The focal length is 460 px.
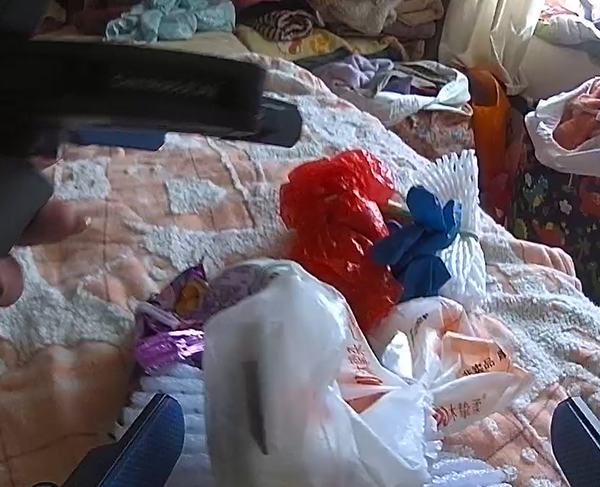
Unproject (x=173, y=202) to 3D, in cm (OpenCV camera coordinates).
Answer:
(-9.7, -3.2, 33.7)

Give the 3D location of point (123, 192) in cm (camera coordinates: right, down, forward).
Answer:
(-14.3, -4.2, 34.5)

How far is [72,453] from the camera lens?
0.541 ft

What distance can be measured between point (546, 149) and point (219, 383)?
107.9 centimetres

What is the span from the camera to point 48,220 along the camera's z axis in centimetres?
15.5

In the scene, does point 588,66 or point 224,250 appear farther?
point 588,66

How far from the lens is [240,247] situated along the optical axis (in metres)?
0.309

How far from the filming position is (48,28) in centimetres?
139.7

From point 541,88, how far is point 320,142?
1.453 m

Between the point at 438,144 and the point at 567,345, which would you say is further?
the point at 438,144

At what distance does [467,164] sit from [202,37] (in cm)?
111.3

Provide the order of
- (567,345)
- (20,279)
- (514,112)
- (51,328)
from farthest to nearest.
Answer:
(514,112) → (567,345) → (51,328) → (20,279)

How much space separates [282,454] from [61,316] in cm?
19.6

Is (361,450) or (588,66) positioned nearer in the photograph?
(361,450)

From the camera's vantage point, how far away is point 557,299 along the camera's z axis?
0.293 meters

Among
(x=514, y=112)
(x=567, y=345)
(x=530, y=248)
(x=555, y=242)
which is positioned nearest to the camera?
(x=567, y=345)

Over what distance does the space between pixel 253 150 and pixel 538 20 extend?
1.560 m

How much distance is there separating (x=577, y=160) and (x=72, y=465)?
109.0 centimetres

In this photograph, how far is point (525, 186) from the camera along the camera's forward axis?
1.138m

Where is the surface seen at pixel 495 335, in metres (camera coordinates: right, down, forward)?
(0.121, 0.057, 0.260)

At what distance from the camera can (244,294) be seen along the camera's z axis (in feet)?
0.693

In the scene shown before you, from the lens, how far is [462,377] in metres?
0.169

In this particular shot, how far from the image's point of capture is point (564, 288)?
0.315m
